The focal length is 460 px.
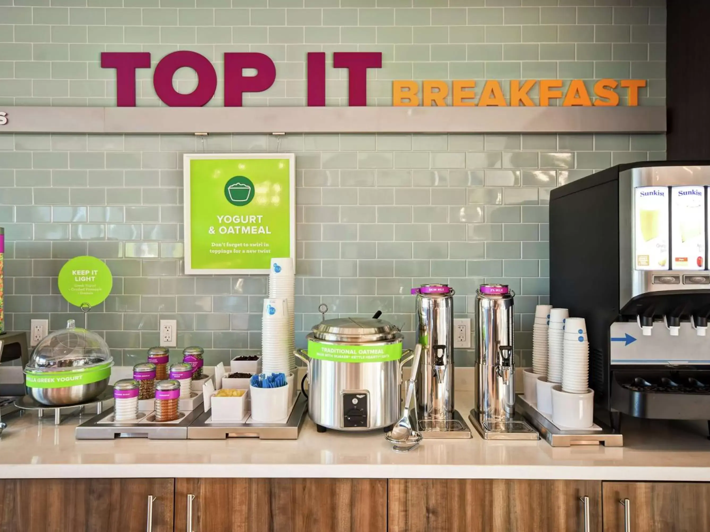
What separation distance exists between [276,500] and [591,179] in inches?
55.8

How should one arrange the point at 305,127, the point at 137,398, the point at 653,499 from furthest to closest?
the point at 305,127 → the point at 137,398 → the point at 653,499

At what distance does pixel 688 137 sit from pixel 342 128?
144 cm

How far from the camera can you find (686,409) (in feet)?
4.38

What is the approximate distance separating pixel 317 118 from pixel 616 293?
137cm

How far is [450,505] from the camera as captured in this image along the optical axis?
4.31ft

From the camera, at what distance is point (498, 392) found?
1.60m

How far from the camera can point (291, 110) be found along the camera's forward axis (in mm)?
2038

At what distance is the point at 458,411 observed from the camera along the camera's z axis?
1750 mm

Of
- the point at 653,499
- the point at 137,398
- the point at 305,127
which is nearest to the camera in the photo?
the point at 653,499

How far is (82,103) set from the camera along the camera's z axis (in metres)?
2.08

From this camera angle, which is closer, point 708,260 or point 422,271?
point 708,260

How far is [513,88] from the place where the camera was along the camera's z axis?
2.06 m

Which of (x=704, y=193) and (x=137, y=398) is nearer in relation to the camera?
(x=704, y=193)

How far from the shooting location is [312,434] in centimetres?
154

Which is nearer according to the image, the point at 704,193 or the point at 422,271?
the point at 704,193

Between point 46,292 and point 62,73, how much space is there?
992 mm

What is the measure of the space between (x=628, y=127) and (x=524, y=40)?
60cm

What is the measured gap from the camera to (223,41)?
207cm

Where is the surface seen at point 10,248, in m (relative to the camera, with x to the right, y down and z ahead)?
(-1.55, -0.08, 2.07)

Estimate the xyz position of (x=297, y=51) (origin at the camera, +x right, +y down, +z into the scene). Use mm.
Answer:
(-258, -969, 2077)

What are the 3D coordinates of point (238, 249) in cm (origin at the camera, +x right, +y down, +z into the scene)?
(-52, -7, 206)

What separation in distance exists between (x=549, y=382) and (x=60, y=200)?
7.16ft
